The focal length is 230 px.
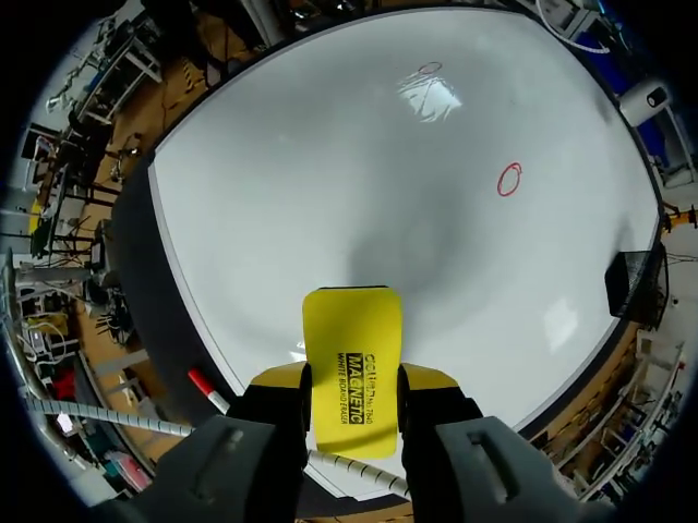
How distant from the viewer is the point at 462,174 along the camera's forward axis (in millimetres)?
183

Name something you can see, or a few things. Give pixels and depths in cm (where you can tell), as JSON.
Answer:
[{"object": "whiteboard", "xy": [327, 185], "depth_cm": 19.3}, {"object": "black holder", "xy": [634, 287]}, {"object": "yellow eraser", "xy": [352, 339], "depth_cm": 10.6}, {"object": "probe", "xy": [651, 99]}, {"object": "marker", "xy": [207, 389], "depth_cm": 20.5}]

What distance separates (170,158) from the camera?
21.3 centimetres

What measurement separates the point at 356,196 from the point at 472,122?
5.92 inches

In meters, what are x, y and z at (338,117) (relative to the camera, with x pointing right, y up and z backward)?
(-0.016, 0.148, -0.193)

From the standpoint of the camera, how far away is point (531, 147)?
0.570ft

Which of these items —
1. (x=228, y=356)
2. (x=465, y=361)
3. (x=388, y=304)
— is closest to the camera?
(x=388, y=304)

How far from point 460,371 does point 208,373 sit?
10.79 inches

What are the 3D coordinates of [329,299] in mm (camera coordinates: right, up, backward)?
(-12, -15, -108)

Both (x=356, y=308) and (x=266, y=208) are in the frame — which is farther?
(x=266, y=208)

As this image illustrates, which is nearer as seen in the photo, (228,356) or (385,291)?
(385,291)

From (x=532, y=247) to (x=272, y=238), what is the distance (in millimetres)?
251

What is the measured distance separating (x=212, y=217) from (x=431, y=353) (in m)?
0.253

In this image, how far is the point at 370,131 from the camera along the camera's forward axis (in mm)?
190

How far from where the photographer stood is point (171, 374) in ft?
0.712

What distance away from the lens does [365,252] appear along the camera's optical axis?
0.190 meters

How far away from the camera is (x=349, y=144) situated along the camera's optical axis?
0.192m

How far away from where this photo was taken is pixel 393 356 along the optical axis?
0.345ft
